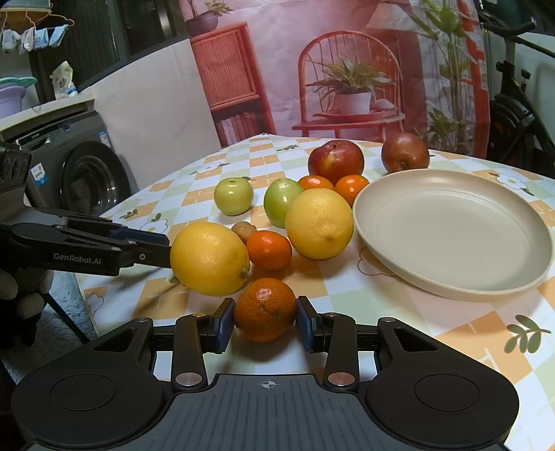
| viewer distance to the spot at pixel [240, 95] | 0.802 metres |
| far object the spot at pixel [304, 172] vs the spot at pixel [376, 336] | The spot at pixel [304, 172] |
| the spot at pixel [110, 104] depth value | 1.030 metres |
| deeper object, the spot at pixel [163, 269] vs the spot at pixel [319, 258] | The spot at pixel [163, 269] |
